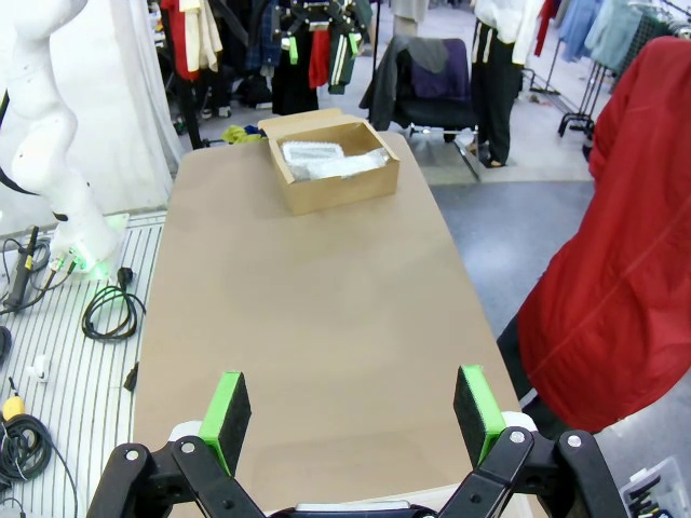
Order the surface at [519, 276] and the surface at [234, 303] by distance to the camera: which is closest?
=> The surface at [234, 303].
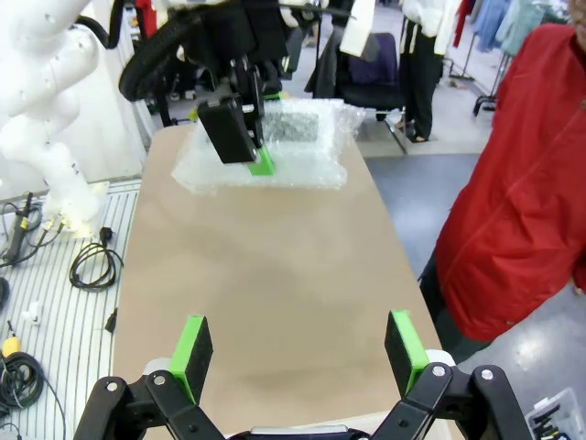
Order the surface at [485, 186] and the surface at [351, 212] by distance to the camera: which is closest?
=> The surface at [485, 186].
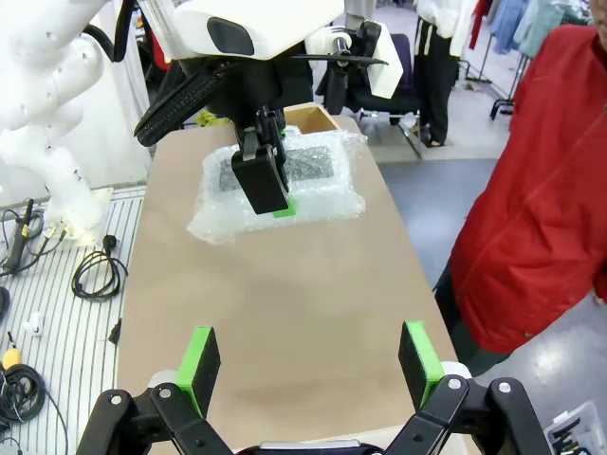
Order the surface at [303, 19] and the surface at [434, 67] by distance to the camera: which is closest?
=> The surface at [303, 19].
